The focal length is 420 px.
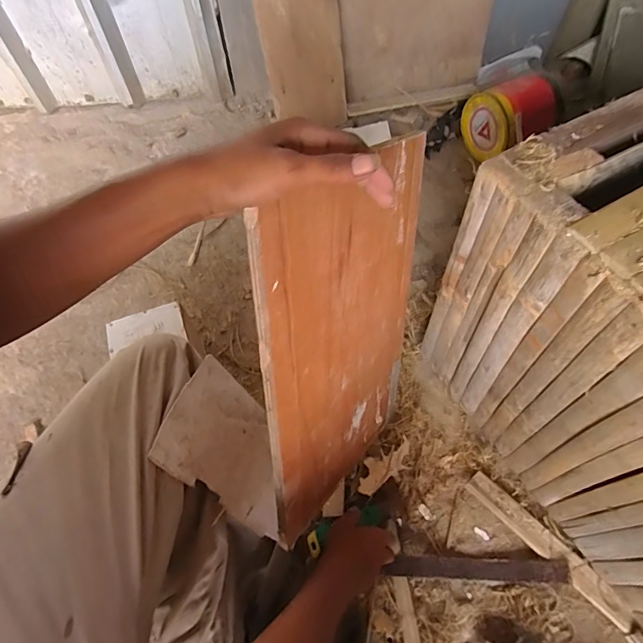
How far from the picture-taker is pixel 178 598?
1.693 feet

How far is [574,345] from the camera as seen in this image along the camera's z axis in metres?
0.418

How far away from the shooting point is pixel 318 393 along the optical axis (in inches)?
18.61

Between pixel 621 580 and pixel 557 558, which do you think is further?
pixel 557 558

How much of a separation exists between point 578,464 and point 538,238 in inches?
11.47

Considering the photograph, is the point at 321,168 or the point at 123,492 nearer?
the point at 321,168

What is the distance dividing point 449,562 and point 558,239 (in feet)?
1.617

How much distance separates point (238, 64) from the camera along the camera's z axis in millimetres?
1149

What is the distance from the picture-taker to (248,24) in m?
1.075

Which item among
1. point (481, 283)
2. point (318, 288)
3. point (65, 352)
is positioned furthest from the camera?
point (65, 352)

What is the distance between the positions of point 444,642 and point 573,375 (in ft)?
1.390

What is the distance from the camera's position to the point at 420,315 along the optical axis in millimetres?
805

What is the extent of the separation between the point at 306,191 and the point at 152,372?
1.081 ft

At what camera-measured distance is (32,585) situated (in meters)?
0.380

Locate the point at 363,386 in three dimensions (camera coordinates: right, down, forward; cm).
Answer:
(5.7, 8.9, 57.6)

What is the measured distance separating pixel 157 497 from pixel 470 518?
0.458 m

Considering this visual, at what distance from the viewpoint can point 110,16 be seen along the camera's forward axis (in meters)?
1.035

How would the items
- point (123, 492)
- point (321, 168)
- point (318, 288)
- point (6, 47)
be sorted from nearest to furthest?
point (321, 168) < point (318, 288) < point (123, 492) < point (6, 47)

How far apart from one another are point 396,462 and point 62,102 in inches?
51.95

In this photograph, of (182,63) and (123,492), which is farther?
(182,63)

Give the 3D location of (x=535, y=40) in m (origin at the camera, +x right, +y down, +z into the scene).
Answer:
(0.574, -0.755, 1.133)

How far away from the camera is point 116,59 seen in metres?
1.120

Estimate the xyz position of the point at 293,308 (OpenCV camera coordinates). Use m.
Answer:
(-0.025, -0.012, 0.374)
